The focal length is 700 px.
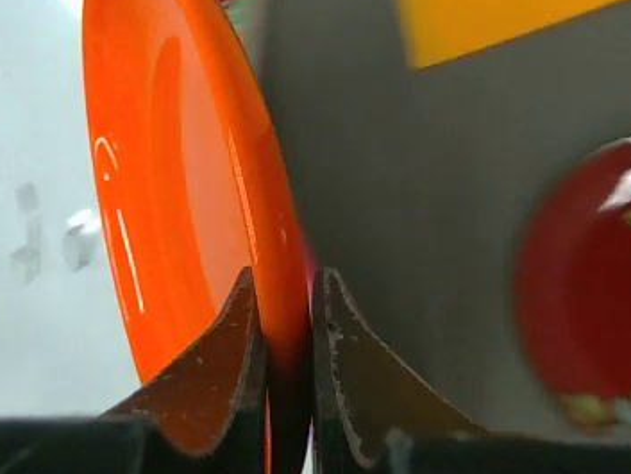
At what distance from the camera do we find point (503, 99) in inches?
15.16

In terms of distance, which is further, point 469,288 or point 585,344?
point 469,288

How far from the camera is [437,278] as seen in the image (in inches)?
14.71

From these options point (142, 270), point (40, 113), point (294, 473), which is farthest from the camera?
point (40, 113)

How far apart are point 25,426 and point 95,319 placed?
0.30 metres

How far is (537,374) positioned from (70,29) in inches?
9.92

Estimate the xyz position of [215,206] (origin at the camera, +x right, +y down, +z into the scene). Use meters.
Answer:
(-0.027, -0.008, 0.188)

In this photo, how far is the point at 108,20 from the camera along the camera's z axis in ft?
0.65

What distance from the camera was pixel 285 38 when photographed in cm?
46.4

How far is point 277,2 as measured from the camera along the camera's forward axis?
18.71 inches

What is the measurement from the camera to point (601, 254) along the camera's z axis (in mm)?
331

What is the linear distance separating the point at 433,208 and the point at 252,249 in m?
0.29

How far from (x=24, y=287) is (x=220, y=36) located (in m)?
0.25

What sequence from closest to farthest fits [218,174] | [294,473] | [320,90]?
[294,473] < [218,174] < [320,90]

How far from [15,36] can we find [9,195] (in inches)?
2.85

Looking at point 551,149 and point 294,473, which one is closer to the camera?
point 294,473

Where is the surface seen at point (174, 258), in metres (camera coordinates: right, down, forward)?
(-0.044, 0.006, 0.217)

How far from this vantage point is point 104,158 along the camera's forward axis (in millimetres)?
226

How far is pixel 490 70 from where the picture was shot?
39.3cm

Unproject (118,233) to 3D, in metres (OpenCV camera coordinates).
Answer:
(-0.065, -0.001, 0.231)

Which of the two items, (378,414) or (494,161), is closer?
(378,414)

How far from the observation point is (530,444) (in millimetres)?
34
